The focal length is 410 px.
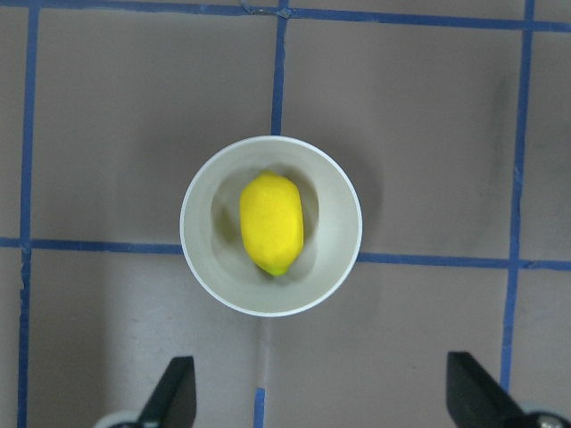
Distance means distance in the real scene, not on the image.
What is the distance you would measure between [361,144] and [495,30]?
17.3cm

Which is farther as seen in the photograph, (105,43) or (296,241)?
(105,43)

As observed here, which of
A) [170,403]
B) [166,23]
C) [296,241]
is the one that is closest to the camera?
[170,403]

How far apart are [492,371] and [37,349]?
1.500 ft

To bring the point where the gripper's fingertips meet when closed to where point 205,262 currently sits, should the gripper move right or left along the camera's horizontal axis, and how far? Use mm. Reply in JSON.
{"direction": "left", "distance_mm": 83}

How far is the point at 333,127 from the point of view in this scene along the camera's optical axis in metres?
0.410

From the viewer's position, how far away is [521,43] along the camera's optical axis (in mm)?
406

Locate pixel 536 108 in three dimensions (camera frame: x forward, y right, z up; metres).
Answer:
(0.408, 0.246, 0.104)

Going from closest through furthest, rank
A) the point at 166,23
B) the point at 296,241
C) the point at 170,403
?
the point at 170,403 → the point at 296,241 → the point at 166,23

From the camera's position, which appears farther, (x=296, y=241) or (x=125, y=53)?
(x=125, y=53)

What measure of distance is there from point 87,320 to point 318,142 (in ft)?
0.955

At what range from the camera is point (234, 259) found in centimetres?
39.7

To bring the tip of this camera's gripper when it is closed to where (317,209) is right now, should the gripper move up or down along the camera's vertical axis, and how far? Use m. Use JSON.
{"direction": "up", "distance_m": 0.062}

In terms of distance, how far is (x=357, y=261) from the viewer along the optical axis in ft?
1.356

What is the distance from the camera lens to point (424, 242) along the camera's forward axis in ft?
1.351

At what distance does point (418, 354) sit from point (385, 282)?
0.262ft

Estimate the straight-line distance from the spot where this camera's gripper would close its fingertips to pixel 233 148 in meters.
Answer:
0.216

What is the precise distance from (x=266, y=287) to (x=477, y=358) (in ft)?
0.741

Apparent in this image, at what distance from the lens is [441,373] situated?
415 mm

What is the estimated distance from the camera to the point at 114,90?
16.06 inches

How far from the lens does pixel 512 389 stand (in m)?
0.416

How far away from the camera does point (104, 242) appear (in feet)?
1.351

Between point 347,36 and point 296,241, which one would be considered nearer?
point 296,241

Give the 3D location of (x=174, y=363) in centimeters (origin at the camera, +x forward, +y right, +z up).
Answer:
(14.0, -3.8, -5.0)

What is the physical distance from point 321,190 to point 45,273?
0.939 ft

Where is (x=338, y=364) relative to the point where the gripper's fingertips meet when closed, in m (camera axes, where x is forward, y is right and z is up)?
(0.255, 0.039, -0.093)

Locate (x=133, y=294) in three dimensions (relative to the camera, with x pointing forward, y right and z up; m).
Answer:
(0.413, -0.153, -0.080)
